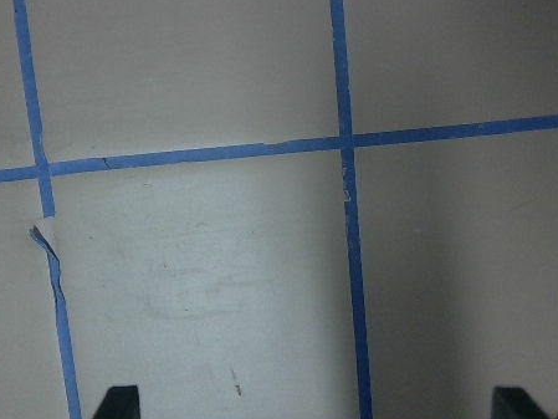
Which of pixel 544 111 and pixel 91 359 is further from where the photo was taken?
pixel 91 359

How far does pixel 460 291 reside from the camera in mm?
465

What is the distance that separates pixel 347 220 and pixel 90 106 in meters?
0.221

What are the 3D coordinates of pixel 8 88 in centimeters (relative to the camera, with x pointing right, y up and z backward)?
(-21.3, 9.5, -44.6)

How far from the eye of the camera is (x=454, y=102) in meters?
0.442

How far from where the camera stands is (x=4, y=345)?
47.8 cm

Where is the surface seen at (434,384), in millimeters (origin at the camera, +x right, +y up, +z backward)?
(127, -143, -477)

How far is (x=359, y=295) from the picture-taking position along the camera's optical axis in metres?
0.467

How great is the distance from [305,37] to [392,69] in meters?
0.070

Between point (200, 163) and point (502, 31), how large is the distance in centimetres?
25.0

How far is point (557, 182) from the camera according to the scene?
1.477 ft

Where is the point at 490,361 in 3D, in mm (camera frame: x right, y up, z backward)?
(171, -122, -473)

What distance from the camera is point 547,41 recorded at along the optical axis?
0.434 meters

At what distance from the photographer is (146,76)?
1.452 ft

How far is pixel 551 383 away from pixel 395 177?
212 millimetres

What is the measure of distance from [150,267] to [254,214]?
3.73 inches

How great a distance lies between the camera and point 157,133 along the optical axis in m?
0.449

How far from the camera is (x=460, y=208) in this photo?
455 millimetres

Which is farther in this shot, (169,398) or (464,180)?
(169,398)

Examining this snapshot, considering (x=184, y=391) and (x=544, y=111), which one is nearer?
(x=544, y=111)
